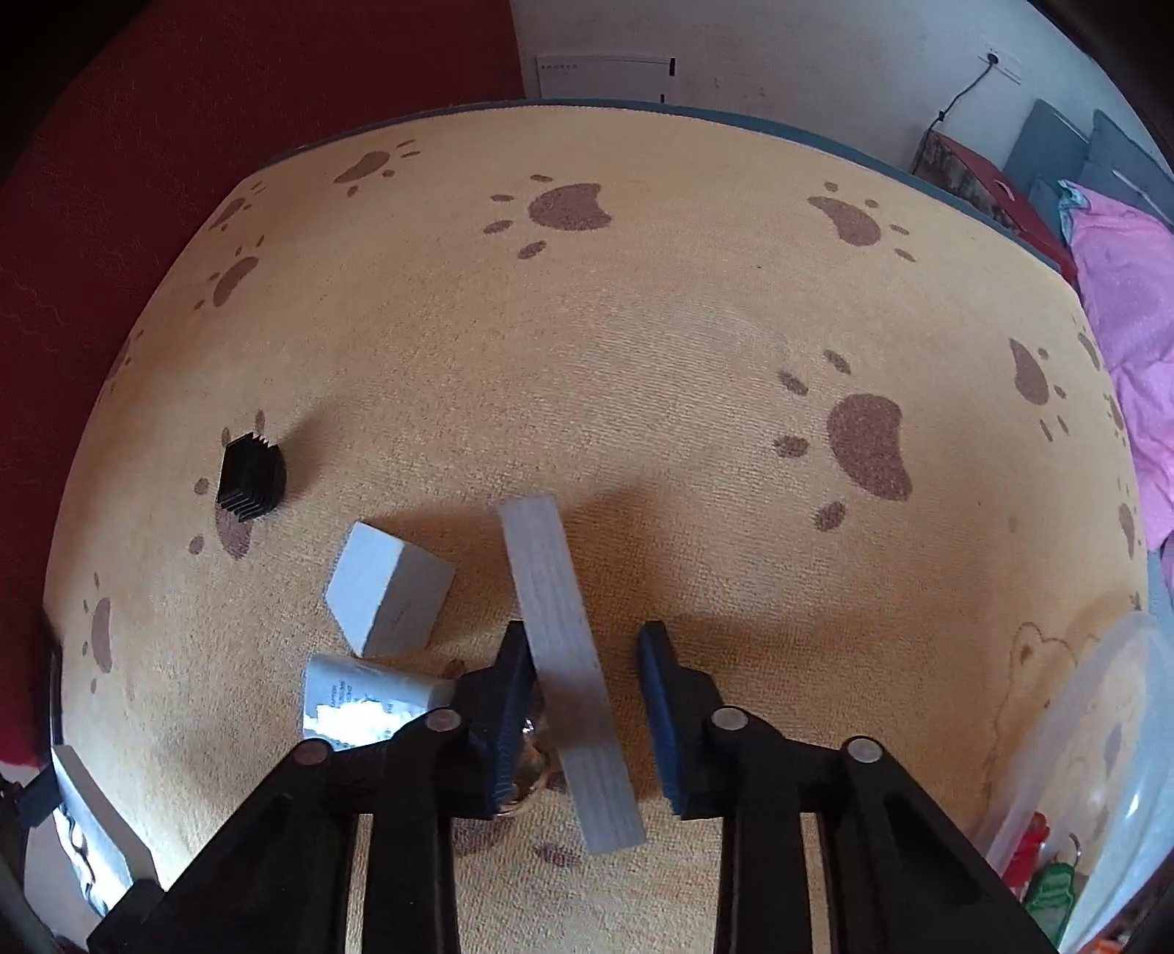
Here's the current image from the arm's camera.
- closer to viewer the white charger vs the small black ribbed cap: The white charger.
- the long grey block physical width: 1.4 cm.
